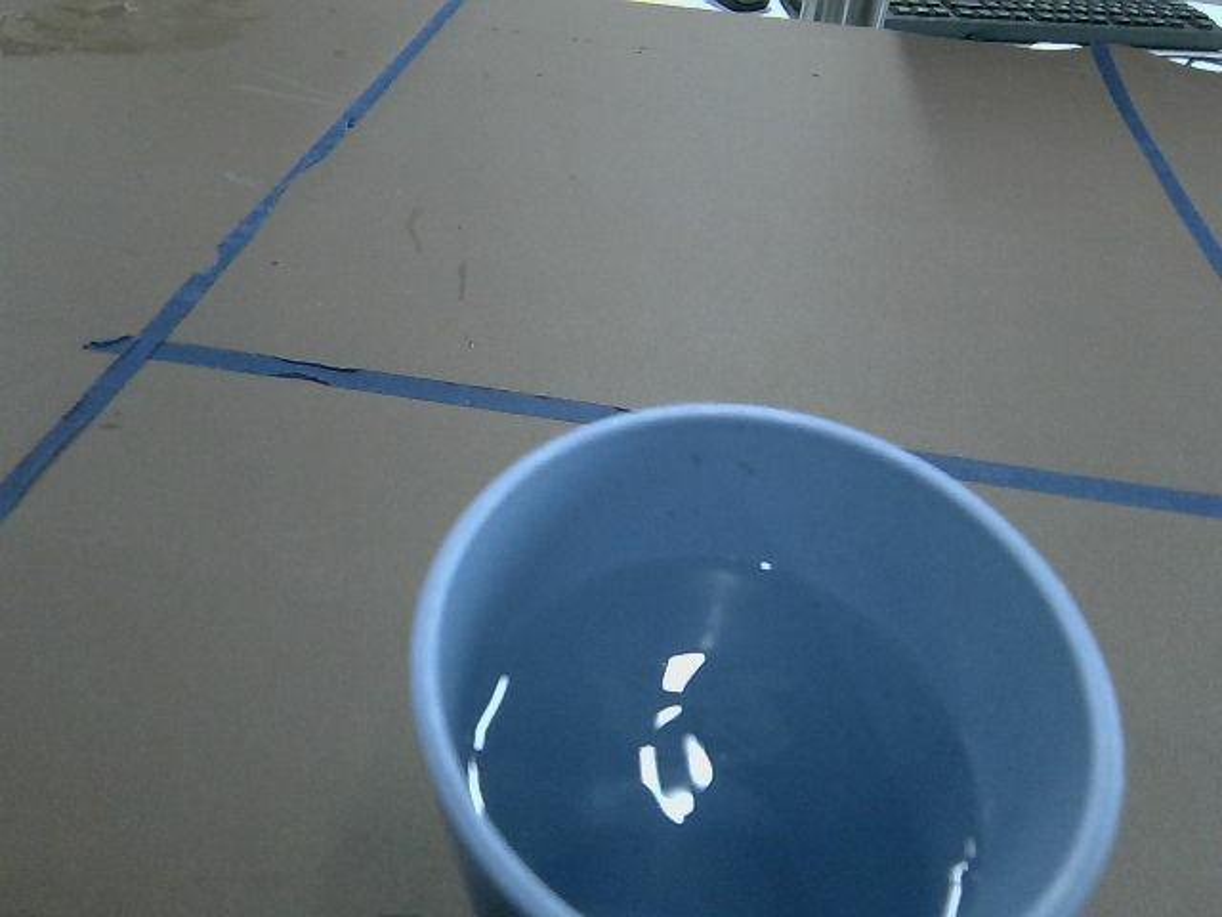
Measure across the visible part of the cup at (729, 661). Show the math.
True span ≈ 7.8 cm
Edges: (411, 661), (1102, 661)
Span in pixels = 1102 - 411 = 691 px
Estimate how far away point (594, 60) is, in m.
0.50
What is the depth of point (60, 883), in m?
0.17
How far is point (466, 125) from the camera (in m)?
0.43
